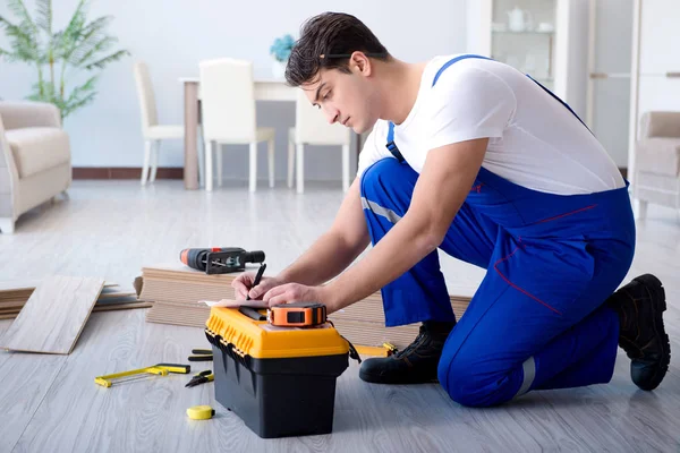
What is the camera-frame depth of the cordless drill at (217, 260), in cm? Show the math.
Opposite edges: (181, 261), (264, 259)
Physical span parallel to the image plane ≈ 22.1 cm
Span in pixels = sqrt((264 - 181)^2 + (261 - 259)^2) = 83 px
Focal length ≈ 910 px
Depth = focal length * physical span / span in pixels = 910 * 22.1 / 83 = 242.3 cm
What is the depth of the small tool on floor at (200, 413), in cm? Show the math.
Opposite edges: (186, 412), (215, 412)
Physical span parallel to the image plane ≈ 5.4 cm
Span in pixels = 215 - 186 = 29 px
Depth = focal length * physical span / span in pixels = 910 * 5.4 / 29 = 169.4 cm
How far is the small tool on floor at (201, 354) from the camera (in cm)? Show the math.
Opposite edges: (188, 356), (212, 356)
Physical span parallel to the image plane ≈ 5.8 cm
Span in pixels = 212 - 188 = 24 px
Depth = focal length * physical span / span in pixels = 910 * 5.8 / 24 = 219.9 cm
